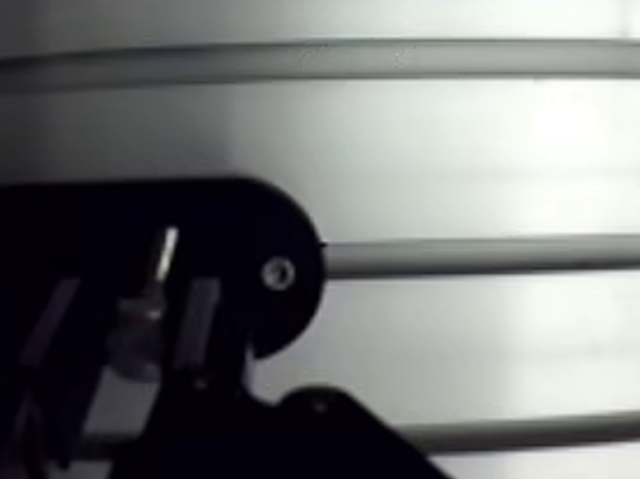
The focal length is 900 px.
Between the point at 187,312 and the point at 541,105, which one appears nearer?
the point at 187,312

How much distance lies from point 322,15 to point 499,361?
0.10 meters

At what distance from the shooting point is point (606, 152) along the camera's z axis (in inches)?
8.60

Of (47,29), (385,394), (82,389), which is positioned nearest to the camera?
(82,389)

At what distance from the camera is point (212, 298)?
0.17 m

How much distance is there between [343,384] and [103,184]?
0.08 m

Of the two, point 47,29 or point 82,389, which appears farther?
point 47,29

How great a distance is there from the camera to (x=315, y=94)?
21.5 cm

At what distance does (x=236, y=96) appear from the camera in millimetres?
215

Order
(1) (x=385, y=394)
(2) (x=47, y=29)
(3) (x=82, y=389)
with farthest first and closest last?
(1) (x=385, y=394)
(2) (x=47, y=29)
(3) (x=82, y=389)

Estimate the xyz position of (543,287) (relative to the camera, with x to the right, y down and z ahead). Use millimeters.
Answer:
(58, 12, 226)

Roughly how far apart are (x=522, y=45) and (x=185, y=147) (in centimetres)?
8.8

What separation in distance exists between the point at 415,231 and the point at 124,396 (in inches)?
3.44

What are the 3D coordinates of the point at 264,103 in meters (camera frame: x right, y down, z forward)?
(-0.013, -0.033, 0.215)

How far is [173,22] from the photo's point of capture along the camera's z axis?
21.1 cm

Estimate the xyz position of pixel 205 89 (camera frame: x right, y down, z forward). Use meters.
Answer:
(-0.028, -0.036, 0.214)

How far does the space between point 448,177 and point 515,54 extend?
36 millimetres

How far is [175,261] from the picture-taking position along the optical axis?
0.21 meters

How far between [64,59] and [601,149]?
0.14 meters

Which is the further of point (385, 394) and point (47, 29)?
point (385, 394)

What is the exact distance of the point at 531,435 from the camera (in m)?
0.24

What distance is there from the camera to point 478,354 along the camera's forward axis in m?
0.23

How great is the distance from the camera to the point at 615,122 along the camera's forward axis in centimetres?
21.7
